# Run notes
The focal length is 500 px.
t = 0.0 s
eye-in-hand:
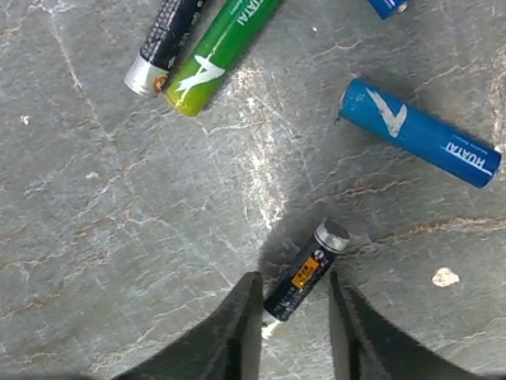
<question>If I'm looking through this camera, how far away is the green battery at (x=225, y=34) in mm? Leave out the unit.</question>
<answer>127</answer>
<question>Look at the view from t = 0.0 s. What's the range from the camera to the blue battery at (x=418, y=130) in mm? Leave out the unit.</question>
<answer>120</answer>
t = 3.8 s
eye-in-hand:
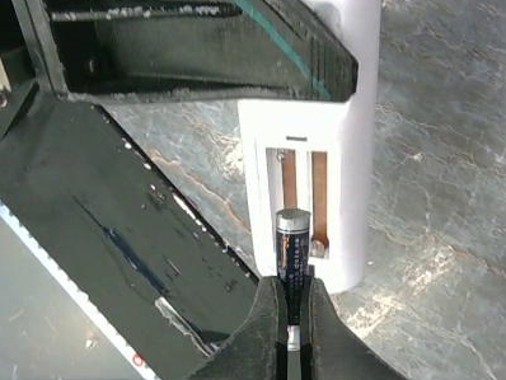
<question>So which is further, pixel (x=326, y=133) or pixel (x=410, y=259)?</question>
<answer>pixel (x=410, y=259)</answer>
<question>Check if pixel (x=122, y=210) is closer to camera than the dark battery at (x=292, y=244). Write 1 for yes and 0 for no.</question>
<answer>0</answer>
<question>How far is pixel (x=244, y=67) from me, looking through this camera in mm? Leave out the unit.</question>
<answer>141</answer>
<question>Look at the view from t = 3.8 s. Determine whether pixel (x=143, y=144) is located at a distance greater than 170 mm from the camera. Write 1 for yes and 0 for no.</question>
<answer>1</answer>
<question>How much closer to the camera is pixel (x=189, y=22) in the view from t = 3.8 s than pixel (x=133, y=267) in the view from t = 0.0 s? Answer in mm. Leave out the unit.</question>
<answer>28</answer>
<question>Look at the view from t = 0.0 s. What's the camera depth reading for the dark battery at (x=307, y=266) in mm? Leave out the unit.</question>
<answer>142</answer>
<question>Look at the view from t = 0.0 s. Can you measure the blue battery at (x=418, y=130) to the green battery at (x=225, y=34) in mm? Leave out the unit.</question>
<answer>53</answer>
